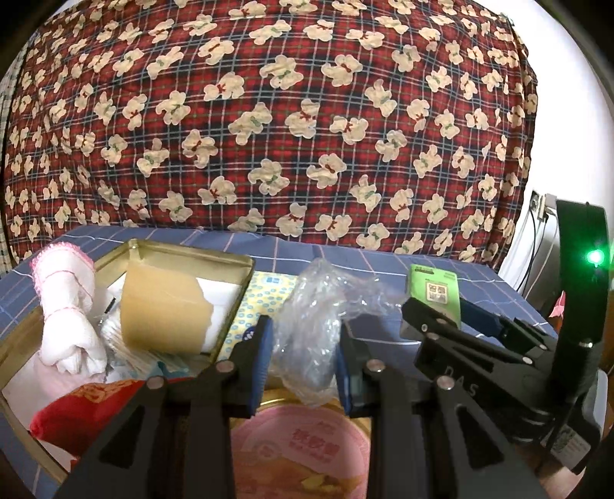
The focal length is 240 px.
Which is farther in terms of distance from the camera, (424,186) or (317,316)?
(424,186)

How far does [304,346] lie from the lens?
0.338 ft

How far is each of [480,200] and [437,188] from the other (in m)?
0.164

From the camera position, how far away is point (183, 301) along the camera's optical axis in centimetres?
14.8

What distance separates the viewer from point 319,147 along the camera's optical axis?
0.400 meters

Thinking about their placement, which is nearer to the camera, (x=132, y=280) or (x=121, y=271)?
(x=132, y=280)

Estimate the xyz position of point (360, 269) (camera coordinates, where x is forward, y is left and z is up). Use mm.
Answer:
(412, -109, -13)

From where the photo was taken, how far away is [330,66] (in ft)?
1.029

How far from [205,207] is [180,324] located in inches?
13.68

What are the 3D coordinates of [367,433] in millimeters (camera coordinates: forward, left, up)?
(99, -36, -93)

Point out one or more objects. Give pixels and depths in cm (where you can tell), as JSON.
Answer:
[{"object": "crinkled clear plastic bag", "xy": [315, 326]}, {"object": "gold metal tin", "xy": [230, 265], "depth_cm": 28.1}]

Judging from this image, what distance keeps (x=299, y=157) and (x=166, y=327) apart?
0.371 meters

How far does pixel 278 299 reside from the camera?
201 mm

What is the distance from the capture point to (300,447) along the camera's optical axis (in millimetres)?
90

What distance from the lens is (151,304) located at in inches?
5.14

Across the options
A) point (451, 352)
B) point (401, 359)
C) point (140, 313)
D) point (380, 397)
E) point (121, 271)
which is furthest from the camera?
point (121, 271)

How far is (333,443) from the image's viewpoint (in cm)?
9.3

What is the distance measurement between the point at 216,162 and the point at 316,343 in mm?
399
